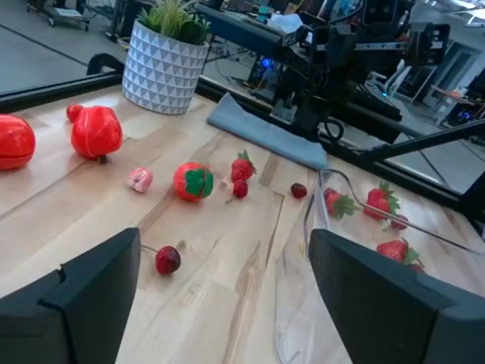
Operator: how far in front of the tool tip is the pink ball, along the approach
Give it in inches. Reply in plain English.
Robot: Roughly 9.0 inches ahead of the tips.
Operator: Tell me if the pink ball is further right than the fingers. Yes or no?
Robot: No.
